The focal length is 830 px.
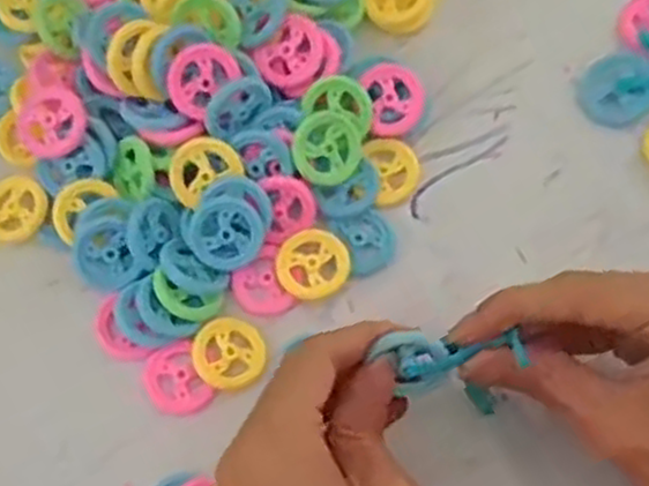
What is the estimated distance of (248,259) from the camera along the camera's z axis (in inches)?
13.24

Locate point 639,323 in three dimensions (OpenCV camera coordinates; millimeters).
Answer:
(100, 26, 270)

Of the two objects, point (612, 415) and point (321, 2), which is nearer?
point (612, 415)

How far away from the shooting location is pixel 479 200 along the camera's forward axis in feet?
1.195

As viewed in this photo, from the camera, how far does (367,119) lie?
1.167 feet

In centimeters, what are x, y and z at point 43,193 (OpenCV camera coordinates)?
(-11.9, -2.1, 34.4)

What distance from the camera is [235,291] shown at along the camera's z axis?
0.337 meters

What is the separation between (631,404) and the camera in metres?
0.271

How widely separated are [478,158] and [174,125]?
0.131 metres

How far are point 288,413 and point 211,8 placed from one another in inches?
7.01

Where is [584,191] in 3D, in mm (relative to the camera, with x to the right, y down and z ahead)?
(110, -21, 366)

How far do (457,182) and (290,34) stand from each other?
9.5cm

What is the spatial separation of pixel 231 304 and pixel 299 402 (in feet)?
0.268

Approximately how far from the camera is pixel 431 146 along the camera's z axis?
0.366 m

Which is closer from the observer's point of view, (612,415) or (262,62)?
(612,415)

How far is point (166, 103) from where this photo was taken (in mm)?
345

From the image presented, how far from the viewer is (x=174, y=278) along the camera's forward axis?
12.88 inches

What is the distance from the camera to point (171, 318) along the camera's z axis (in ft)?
1.067

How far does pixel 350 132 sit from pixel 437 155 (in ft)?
0.140

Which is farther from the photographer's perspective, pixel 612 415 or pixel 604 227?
pixel 604 227
